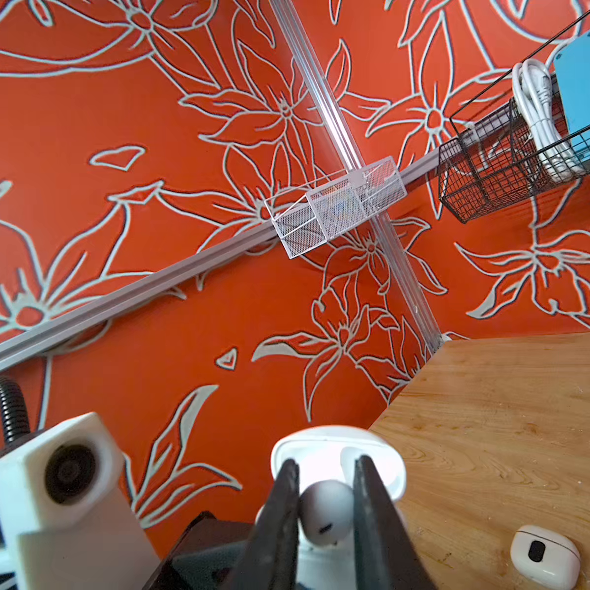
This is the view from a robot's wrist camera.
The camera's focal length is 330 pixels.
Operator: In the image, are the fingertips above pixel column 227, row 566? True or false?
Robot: True.
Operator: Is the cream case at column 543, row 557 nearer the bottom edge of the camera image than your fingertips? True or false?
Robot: True.
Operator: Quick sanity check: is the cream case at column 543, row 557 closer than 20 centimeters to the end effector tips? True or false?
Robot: False.
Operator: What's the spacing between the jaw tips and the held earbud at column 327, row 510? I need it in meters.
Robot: 0.008 meters.
